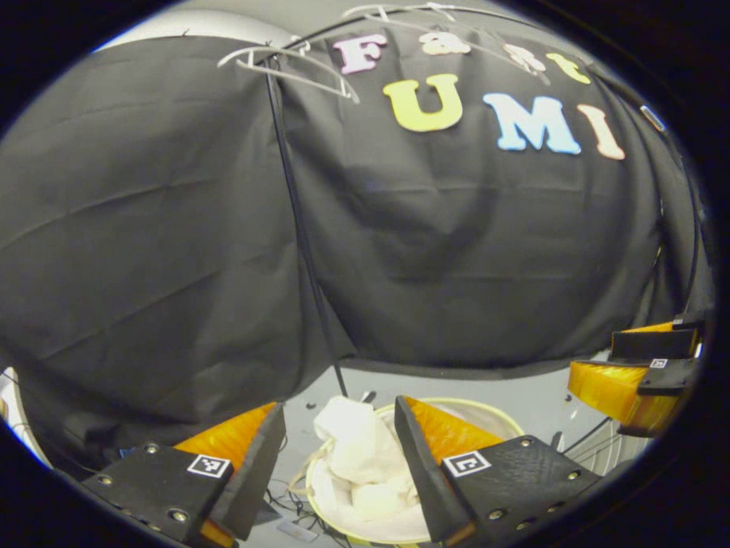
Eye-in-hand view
how far away is the point at (129, 354) from the camera in this shot
(Unit: meters) Digits only.

0.510

The point at (305, 289) is how far from the camera? (Unit: meters) Digits only.

1.124

is the point at (546, 309) nearer to camera compared to the point at (380, 380)
(Y/N)

Y

